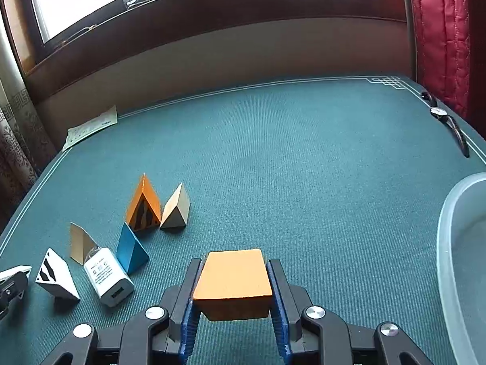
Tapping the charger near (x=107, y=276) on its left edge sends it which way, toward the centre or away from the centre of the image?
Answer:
toward the centre
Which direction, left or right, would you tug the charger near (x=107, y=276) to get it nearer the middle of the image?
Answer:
right
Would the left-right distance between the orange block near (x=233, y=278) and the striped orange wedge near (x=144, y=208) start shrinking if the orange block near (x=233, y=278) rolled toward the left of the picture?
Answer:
yes
